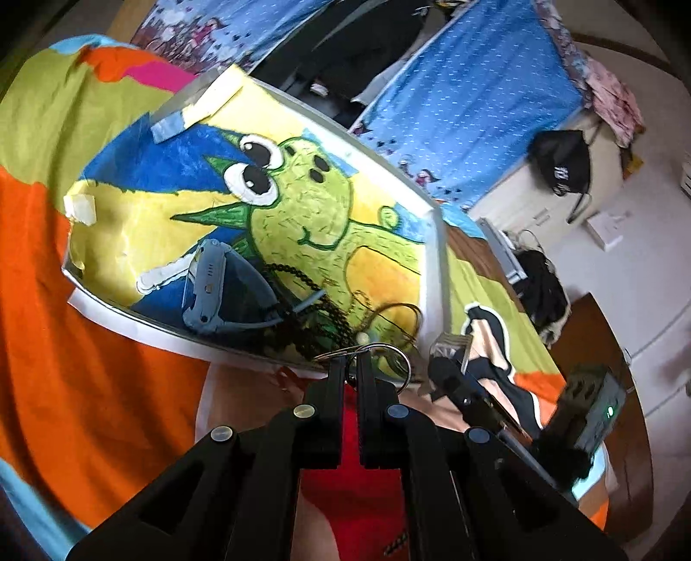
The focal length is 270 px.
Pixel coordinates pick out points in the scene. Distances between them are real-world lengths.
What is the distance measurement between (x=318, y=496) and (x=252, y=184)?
0.267m

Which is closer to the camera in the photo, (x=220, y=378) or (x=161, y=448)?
(x=161, y=448)

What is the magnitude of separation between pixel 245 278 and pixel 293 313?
4.1 centimetres

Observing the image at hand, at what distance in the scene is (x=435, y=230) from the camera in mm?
348

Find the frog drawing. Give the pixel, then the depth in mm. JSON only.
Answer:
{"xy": [302, 202], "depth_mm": 241}

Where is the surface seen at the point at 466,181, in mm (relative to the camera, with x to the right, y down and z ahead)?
(493, -452, 954)

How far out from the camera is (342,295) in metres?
0.242

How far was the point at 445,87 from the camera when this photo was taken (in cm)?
71.6

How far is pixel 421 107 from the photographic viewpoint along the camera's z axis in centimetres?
78.1

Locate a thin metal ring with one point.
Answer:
(384, 352)

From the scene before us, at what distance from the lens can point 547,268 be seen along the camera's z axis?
1.001m

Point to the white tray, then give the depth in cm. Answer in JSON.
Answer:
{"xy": [434, 276], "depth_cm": 32.6}

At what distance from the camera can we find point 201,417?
14.2 cm

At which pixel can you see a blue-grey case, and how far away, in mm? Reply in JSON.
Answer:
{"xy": [215, 289], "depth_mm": 136}

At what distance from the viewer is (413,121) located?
822 millimetres

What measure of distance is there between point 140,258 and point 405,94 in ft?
3.137

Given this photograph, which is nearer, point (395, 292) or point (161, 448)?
point (161, 448)

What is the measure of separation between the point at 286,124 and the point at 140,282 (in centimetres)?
21.5

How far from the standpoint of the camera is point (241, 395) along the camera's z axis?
16.8cm

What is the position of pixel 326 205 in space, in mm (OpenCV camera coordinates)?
(-21, -86, 258)

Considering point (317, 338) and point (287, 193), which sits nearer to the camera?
point (317, 338)
